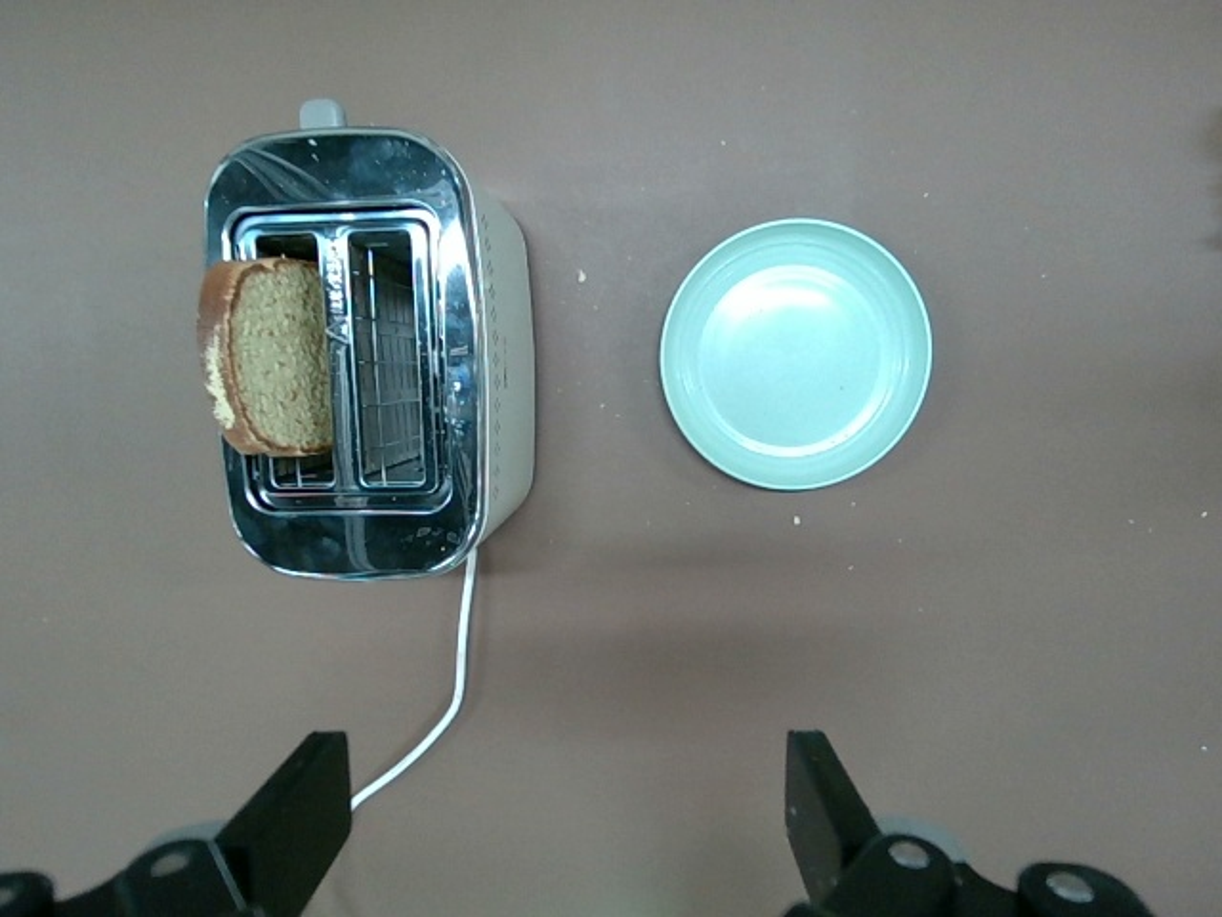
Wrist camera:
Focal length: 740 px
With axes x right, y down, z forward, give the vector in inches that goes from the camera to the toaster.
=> -4.2, -4.5, 15.5
